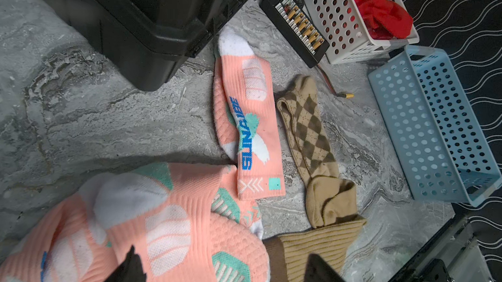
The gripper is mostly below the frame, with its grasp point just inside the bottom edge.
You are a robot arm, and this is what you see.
In this image, how far are the gripper's fingertips from the tan ribbed sock located at (327,241)? Tell me briefly.
That's about 26.5 cm.

How much left-right adjustment before the fingers are lined up with the salmon-pink sock located at (246,73)? Tell me briefly.
From here, 2.9 cm right.

how should u move the fingers to reach the black toolbox located at (148,9) (side, height, depth)
Tell me briefly.
5.2 cm left, 9.6 cm up and 10.9 cm forward, gripper frame.

How far is the salmon-pink sock located at (246,73) displaced vertically from the end effector's aim, in the end effector frame? Tell me briefly.
Just 3.1 cm up.

What's the along-axis gap between the gripper tips and the salmon-pink sock located at (246,73)? Tell me briefly.
Approximately 24.8 cm.

